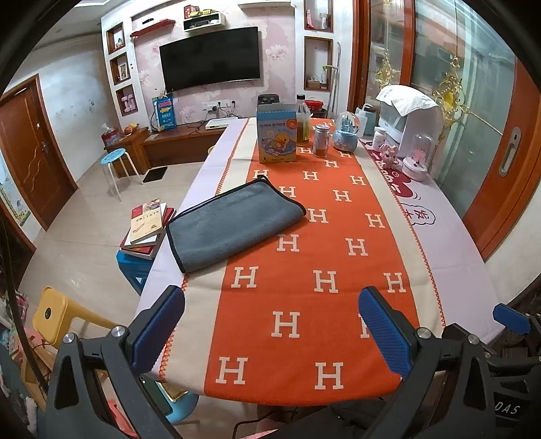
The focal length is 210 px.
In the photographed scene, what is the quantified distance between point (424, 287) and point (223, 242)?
1.452ft

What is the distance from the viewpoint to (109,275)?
122.5 cm

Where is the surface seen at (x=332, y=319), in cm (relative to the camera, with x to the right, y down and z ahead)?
(10.8, 15.5, 31.9)

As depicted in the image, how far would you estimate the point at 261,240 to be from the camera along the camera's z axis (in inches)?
17.44

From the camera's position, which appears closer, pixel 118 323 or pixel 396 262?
pixel 396 262

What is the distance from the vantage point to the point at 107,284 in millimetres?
1174

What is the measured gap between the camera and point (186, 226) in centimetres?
46.6

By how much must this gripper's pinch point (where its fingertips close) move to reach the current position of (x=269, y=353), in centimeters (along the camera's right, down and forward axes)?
(0.1, 16.1, 15.5)

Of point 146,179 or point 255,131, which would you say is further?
point 146,179

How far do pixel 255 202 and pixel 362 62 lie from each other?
5.306 ft

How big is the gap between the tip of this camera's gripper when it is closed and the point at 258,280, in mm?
256

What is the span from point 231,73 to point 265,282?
2.249 meters

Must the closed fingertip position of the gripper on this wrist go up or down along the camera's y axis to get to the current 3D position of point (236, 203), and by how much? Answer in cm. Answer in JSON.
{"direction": "up", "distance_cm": 9.9}

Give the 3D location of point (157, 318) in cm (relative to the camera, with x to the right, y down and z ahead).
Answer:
(-5.0, 4.0, 7.8)

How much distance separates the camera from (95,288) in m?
1.137

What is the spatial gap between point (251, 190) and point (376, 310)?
0.488 meters

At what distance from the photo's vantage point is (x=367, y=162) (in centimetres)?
67.8

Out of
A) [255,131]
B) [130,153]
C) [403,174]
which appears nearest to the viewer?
[403,174]

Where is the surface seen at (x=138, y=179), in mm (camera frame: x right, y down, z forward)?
(-1547, -590, 2069)

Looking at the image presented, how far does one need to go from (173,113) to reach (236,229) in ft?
7.852

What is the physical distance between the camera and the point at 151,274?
38.9cm

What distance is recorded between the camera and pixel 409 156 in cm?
62.3

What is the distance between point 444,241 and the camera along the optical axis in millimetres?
417

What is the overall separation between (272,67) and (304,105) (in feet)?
5.473

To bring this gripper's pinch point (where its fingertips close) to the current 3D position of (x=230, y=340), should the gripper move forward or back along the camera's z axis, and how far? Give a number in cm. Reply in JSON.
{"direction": "forward", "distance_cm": 17.1}

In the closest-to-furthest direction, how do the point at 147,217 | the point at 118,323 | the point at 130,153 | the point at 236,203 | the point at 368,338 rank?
the point at 368,338
the point at 236,203
the point at 147,217
the point at 118,323
the point at 130,153
